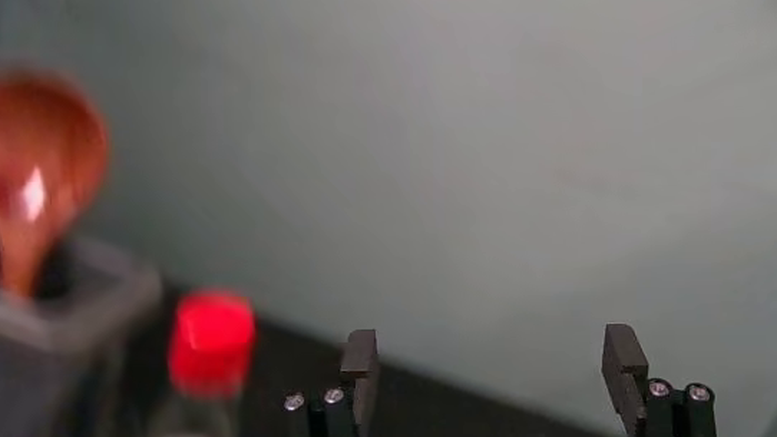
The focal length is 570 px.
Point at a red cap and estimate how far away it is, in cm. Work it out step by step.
Position in the image: (215, 323)
Endpoints: (172, 335), (251, 348)
Size in the image = √((251 − 172)² + (348 − 335)²) = 80 px
Physical size ≈ 3.0 cm
Distance = focal length × physical size ÷ size in the image = 570 × 3.0 ÷ 80 = 21.4 cm
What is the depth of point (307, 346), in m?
0.49
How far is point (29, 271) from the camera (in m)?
0.25
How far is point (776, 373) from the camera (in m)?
0.77
